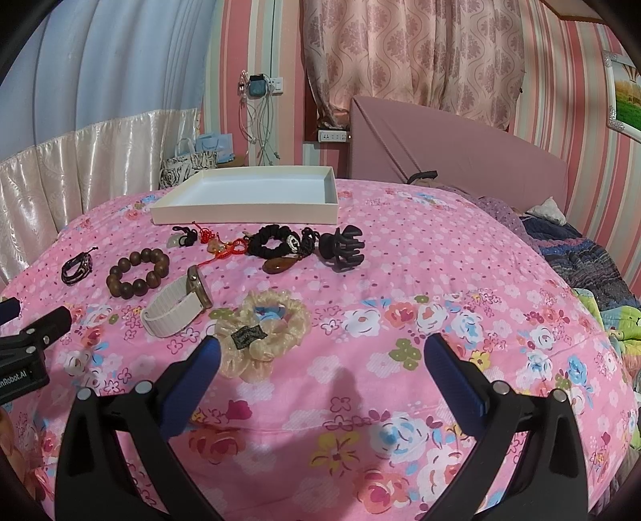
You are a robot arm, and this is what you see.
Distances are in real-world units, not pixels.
Operator: Measure the straight-line distance from point 138,170 to point 296,329.
Robot: About 80.4cm
Operator: Which sits closer to the camera, point 414,403 or point 491,306, in this frame?
Robot: Point 414,403
Operator: How much more depth does point 508,209 have than point 296,329?
Robot: About 71.3cm
